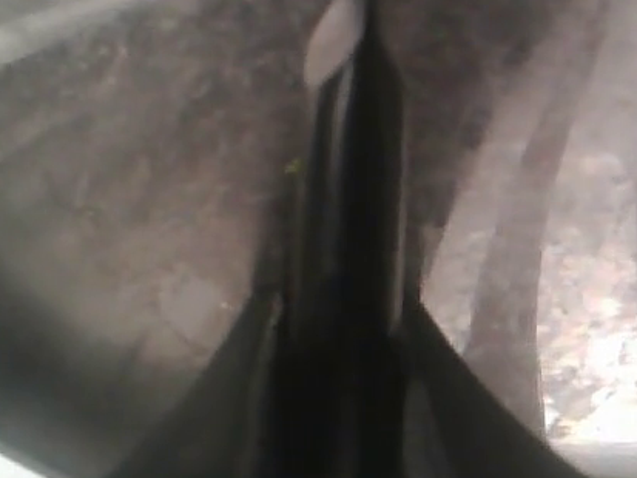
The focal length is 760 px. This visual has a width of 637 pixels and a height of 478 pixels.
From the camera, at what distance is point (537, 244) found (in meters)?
0.119

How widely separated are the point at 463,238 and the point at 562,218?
15 mm

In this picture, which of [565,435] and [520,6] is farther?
[565,435]

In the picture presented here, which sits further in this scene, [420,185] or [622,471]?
[622,471]

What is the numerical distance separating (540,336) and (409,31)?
5.8 centimetres

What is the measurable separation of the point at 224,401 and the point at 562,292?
0.205 ft

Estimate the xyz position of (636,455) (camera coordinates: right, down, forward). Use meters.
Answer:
(0.058, 0.039, 0.141)

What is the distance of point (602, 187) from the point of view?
0.112m

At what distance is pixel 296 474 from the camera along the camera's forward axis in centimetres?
10.6

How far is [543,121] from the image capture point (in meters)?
0.107

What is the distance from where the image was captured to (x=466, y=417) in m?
0.082

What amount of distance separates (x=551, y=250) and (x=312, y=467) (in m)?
0.049

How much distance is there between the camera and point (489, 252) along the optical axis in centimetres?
12.0

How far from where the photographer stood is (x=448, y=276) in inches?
4.85

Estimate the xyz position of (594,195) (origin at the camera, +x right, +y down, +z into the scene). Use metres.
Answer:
(0.041, -0.007, 0.113)

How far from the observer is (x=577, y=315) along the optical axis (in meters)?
0.125
